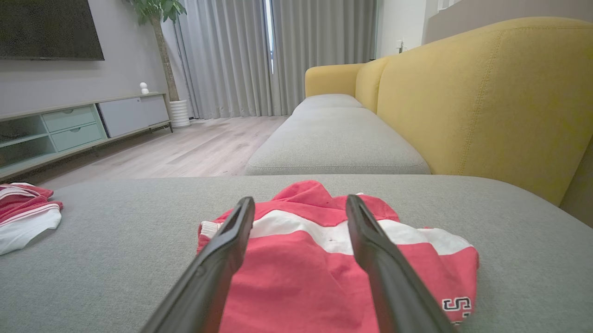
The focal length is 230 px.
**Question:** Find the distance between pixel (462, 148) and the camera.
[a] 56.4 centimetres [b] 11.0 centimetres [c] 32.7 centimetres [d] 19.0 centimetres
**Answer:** a

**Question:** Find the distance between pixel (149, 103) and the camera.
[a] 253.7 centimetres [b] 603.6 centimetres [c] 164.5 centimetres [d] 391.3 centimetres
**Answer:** a

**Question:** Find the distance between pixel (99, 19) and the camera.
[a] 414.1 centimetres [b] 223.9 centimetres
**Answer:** b

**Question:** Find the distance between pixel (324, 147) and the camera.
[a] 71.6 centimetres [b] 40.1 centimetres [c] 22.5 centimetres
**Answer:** a

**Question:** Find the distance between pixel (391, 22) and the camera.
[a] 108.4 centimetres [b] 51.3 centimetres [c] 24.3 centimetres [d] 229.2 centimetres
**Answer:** d

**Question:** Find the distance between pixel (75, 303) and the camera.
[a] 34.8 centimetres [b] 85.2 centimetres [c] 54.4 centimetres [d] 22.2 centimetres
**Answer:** d

